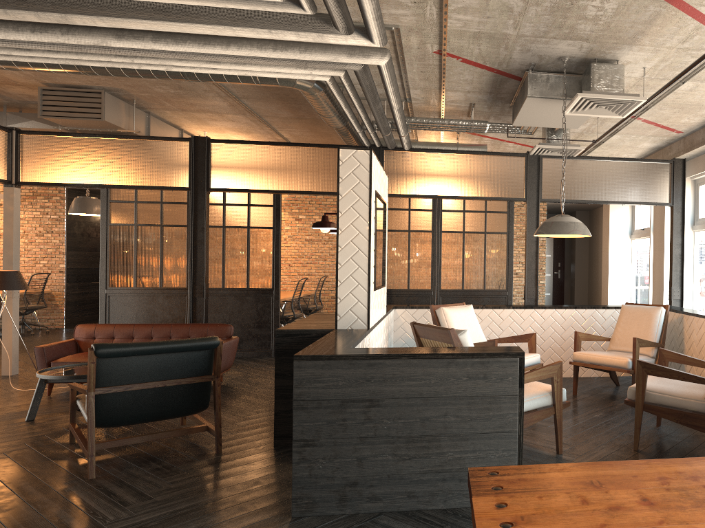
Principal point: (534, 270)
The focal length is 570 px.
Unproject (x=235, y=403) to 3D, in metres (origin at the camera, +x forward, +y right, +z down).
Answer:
(5.24, -2.72, 1.22)

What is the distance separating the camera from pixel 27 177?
640 cm

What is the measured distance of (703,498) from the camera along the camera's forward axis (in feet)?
4.10

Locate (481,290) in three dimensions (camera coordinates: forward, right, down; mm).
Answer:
(8280, -759, 300)

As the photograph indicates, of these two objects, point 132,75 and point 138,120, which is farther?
point 138,120

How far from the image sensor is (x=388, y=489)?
2.97 meters

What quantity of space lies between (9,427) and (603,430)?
180 inches

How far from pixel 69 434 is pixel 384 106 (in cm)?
425

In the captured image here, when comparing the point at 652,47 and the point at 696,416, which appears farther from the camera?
the point at 652,47

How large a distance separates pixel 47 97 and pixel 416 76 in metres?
3.87

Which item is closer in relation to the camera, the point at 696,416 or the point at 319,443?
the point at 319,443

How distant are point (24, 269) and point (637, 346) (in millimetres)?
11698

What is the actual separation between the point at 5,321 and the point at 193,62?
4.52 meters

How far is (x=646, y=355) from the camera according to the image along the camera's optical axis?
5.76 metres

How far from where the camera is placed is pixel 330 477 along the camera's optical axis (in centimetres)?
292

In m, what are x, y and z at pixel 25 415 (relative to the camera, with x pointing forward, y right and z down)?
(4.73, -4.20, 1.21)

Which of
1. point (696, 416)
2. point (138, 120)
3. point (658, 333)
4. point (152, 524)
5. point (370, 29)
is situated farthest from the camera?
point (138, 120)

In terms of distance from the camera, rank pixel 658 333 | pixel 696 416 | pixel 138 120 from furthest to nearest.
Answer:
1. pixel 138 120
2. pixel 658 333
3. pixel 696 416

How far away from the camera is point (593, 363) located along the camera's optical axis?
18.1ft

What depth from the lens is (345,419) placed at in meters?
2.93

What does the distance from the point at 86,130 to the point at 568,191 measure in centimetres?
560

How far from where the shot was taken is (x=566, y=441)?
13.9 ft

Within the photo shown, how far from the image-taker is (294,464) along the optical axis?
2.89 meters
